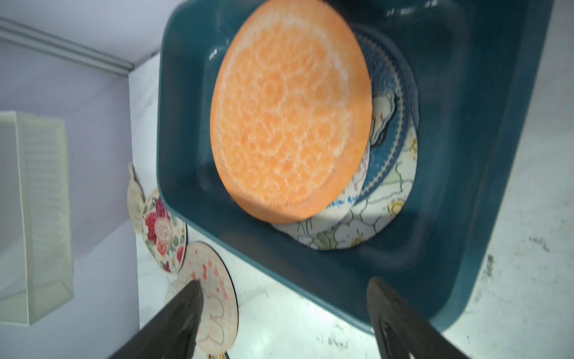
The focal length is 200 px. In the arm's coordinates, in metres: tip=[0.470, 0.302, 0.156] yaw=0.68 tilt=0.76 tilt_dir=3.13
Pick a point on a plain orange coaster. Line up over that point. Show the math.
Plain orange coaster: at (288, 108)
Where the gripper would land: (360, 232)
Gap right in the picture ≈ -0.062 m
Gap up in the picture ≈ 0.114 m
Picture right, in the arm's axes = (cos(yaw), sin(yaw)) = (cos(0.68), sin(0.68)) = (0.778, 0.629)
Picture up, in the arm's axes = (-sin(yaw), cos(yaw)) = (-0.629, 0.778)
Move = gap right × picture right + gap up × picture up = -0.062 × (0.778, 0.629) + 0.114 × (-0.629, 0.778) = (-0.120, 0.050) m
New position = tip + move = (0.470, 0.302) + (-0.120, 0.050) = (0.350, 0.352) m
Distance to move = √((-0.120)² + 0.050²) = 0.130 m
Lined up to begin with (within 0.02 m)? 0.130 ≥ 0.02, so no
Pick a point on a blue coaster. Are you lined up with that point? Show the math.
Blue coaster: at (388, 124)
Where the gripper would land: (360, 232)
Gap right in the picture ≈ 0.024 m
Gap up in the picture ≈ 0.093 m
Picture right, in the arm's axes = (cos(yaw), sin(yaw)) = (cos(0.68), sin(0.68)) = (0.778, 0.629)
Picture up, in the arm's axes = (-sin(yaw), cos(yaw)) = (-0.629, 0.778)
Move = gap right × picture right + gap up × picture up = 0.024 × (0.778, 0.629) + 0.093 × (-0.629, 0.778) = (-0.040, 0.087) m
New position = tip + move = (0.470, 0.302) + (-0.040, 0.087) = (0.430, 0.389) m
Distance to move = √((-0.040)² + 0.087²) = 0.096 m
Lined up (within 0.02 m)? 0.096 ≥ 0.02, so no
